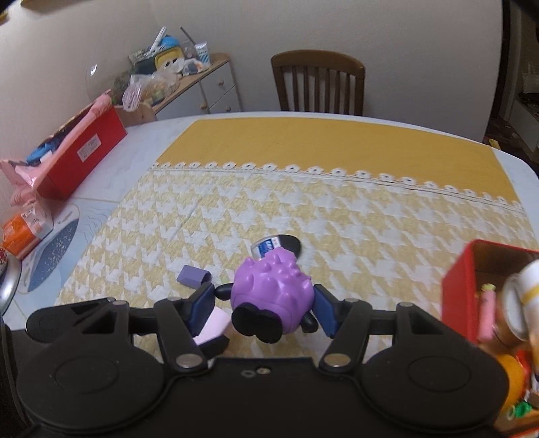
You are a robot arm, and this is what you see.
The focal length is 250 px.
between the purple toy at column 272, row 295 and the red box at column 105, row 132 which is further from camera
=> The red box is deeper.
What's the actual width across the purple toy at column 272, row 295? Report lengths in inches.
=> Just about 1.7 in.
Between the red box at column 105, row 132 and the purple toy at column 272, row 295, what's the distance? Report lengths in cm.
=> I get 68.9 cm.
